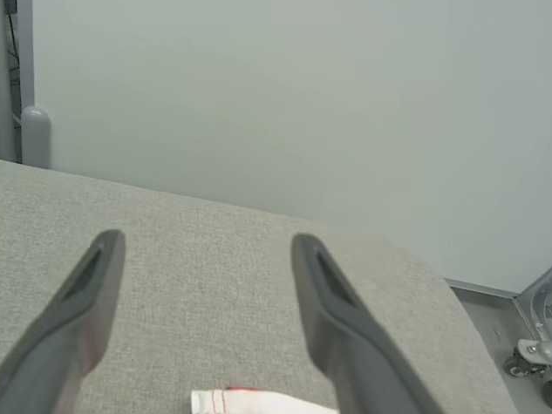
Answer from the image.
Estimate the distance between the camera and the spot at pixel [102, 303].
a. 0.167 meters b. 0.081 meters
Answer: b
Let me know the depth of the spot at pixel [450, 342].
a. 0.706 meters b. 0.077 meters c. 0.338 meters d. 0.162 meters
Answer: c
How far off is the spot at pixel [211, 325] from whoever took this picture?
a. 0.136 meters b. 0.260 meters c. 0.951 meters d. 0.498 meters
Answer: b
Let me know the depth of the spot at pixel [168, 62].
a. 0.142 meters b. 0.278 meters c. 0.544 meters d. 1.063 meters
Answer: c
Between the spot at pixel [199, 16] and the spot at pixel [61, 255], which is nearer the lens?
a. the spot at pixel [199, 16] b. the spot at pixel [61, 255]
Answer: b
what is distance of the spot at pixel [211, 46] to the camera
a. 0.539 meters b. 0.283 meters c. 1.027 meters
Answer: a
